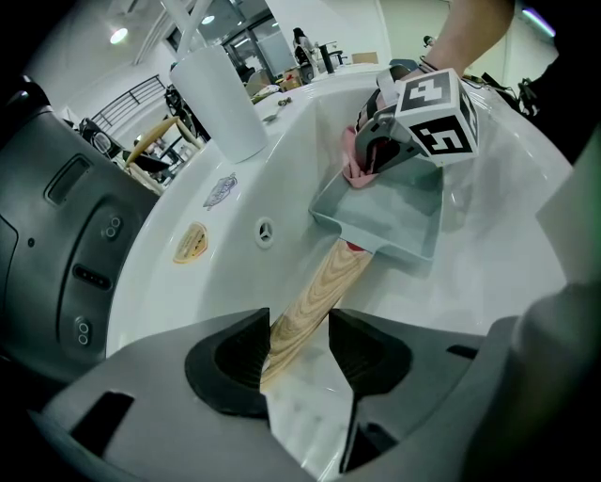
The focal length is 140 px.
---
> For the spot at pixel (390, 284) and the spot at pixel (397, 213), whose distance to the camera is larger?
The spot at pixel (397, 213)
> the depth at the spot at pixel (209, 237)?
~9.5 centimeters
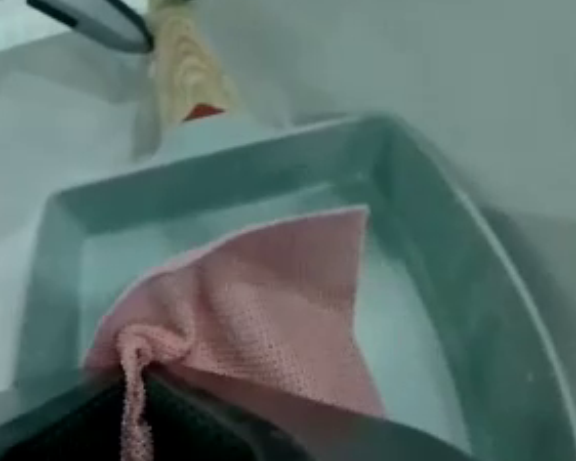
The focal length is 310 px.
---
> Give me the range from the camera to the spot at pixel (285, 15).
~15.2 centimeters
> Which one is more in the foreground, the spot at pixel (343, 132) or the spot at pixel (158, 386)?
The spot at pixel (158, 386)
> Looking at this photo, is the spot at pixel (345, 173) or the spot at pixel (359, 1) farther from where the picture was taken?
The spot at pixel (345, 173)
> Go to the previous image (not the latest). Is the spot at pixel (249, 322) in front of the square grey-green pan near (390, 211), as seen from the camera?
Yes
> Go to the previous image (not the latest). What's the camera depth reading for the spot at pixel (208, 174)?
~14.3 centimeters
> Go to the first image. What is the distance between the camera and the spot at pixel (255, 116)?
~11.4 centimeters
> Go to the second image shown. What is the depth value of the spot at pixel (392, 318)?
~12.6 centimeters
